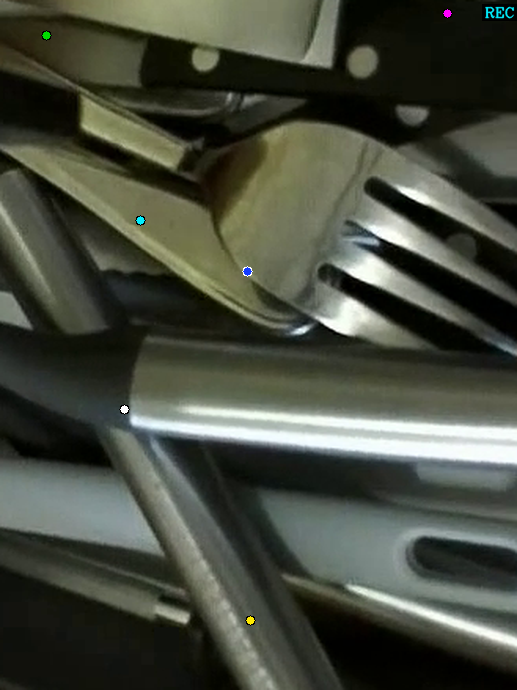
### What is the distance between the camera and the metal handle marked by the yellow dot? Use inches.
10.0

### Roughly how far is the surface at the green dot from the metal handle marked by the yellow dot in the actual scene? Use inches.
6.0

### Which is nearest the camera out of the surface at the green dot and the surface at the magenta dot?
surface at the magenta dot

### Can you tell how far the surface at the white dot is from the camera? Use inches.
9.8

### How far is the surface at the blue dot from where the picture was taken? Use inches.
10.0

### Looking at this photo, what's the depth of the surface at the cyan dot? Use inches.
11.0

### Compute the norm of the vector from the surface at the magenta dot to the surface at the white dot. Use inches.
4.3

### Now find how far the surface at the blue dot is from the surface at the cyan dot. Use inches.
1.6

